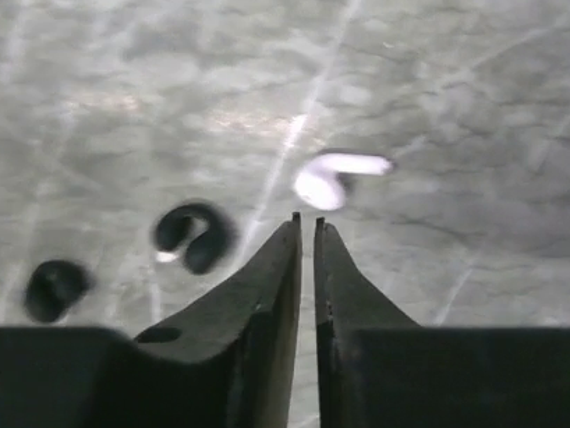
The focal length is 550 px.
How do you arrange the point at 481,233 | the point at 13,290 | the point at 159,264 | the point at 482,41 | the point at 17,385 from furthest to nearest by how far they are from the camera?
1. the point at 13,290
2. the point at 159,264
3. the point at 481,233
4. the point at 482,41
5. the point at 17,385

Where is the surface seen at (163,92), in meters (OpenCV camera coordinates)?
(-0.042, -0.042, 0.191)

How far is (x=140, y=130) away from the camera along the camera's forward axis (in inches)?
7.87

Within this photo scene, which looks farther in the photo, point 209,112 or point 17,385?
point 209,112

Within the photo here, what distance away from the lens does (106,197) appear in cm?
21.5

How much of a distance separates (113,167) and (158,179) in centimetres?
1.8

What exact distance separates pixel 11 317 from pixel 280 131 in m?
0.154

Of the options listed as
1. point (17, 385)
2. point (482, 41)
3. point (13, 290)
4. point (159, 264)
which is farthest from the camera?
point (13, 290)

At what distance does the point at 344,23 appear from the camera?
16.6cm

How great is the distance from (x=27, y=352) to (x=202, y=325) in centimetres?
4.7

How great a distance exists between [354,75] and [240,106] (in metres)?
0.041

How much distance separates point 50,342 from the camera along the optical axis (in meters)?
0.036

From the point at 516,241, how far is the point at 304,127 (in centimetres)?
8.1

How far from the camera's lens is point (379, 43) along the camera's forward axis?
166 mm

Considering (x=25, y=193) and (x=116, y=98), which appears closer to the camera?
(x=116, y=98)

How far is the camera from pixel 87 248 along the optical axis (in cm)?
22.8

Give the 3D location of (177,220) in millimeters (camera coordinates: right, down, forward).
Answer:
(-39, 2, 203)

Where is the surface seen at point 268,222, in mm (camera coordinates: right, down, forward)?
(-6, 3, 202)

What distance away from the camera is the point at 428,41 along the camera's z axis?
162 millimetres

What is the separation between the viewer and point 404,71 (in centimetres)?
16.7

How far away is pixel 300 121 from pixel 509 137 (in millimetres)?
68

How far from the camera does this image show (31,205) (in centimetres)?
22.6

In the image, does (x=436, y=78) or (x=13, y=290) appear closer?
(x=436, y=78)
